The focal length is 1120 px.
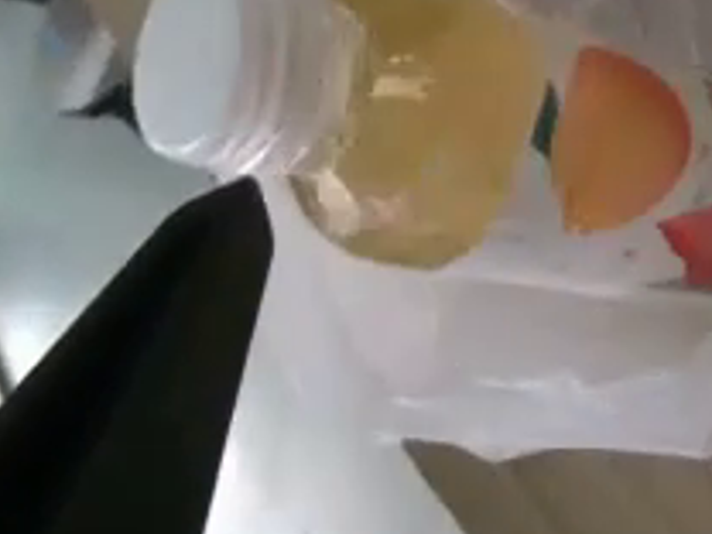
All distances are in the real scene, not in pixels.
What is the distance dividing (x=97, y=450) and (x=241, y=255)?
0.034 meters

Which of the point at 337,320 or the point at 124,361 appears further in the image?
the point at 337,320

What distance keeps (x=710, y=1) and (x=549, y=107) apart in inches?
4.70

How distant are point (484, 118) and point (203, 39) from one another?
0.052 metres

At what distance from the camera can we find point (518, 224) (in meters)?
0.224

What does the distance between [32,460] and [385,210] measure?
0.448 ft

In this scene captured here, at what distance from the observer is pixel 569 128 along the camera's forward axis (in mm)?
220

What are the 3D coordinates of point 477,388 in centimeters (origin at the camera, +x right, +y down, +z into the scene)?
(3.1, 3.0, 27.8)

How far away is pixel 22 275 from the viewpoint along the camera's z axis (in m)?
2.343

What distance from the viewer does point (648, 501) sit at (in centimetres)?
30.3

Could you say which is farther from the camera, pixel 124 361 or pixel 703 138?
pixel 703 138

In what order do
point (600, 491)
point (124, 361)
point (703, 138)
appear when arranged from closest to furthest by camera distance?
point (124, 361)
point (703, 138)
point (600, 491)

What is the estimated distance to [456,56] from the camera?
0.691 feet

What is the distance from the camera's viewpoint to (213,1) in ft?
0.638

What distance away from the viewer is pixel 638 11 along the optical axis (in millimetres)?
321

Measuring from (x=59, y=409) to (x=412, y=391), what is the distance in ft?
0.678

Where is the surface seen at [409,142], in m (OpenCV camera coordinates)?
(0.011, -0.023, 0.213)

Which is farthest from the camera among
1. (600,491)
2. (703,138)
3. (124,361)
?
(600,491)

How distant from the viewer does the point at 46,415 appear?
90mm

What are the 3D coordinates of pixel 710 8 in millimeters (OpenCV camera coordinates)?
(101, -75, 308)

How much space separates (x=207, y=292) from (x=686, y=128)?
0.516 ft

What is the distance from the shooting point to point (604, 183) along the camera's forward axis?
22.6cm
